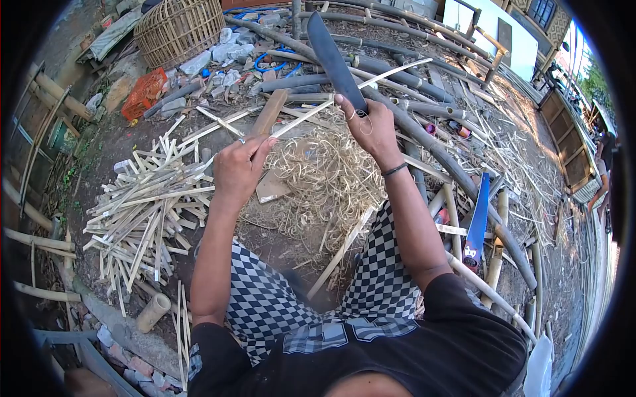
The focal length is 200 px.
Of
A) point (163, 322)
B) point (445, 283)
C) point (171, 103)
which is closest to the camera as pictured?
point (445, 283)

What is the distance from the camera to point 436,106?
34.84 inches

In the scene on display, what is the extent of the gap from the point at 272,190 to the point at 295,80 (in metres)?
0.657

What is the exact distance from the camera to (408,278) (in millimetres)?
391

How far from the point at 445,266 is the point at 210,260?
43.8cm

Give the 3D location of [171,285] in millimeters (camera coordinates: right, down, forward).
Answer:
(-608, 378, 639)

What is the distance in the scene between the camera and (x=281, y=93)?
888mm

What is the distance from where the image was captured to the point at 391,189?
339 millimetres

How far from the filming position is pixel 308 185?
0.757m

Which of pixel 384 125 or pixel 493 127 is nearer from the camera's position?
pixel 384 125

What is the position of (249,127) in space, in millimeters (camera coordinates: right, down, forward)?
(-322, -332, 917)

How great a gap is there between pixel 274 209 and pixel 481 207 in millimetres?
889

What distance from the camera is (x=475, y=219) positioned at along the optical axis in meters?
0.691

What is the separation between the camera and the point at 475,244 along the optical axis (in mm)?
691

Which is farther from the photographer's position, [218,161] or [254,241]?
[254,241]

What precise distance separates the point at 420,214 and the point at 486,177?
2.230 feet

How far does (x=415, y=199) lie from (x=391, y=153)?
0.300 ft

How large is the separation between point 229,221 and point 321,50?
0.318m

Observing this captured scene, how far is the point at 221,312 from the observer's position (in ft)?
1.039

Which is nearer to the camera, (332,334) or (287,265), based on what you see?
(332,334)

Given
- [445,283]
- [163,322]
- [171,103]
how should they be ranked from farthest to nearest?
[171,103], [163,322], [445,283]

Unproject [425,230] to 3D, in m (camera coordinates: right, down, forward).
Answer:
(0.198, 0.062, 0.325)

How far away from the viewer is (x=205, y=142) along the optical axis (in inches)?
34.73
